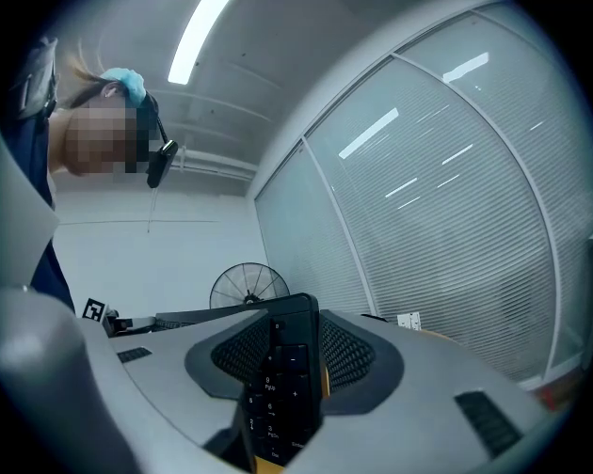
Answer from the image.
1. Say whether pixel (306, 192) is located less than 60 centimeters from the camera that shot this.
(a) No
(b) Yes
(a)
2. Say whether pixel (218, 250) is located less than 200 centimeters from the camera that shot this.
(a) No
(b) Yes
(b)
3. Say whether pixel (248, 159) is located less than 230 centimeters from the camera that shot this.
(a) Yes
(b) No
(a)
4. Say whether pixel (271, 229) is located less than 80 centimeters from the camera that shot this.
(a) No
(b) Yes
(a)
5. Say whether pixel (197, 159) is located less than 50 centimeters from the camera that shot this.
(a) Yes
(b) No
(b)
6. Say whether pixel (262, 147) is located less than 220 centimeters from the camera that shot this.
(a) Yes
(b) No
(a)
